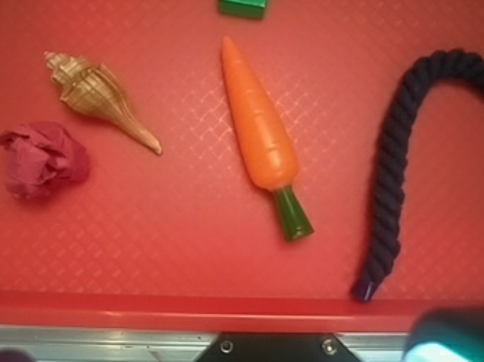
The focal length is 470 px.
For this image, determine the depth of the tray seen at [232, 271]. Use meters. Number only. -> 0.286
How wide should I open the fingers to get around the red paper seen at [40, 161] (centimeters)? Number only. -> 4.5
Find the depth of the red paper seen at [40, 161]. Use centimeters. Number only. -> 24.9
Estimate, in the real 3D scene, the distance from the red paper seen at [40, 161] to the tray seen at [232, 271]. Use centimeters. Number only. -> 12.7
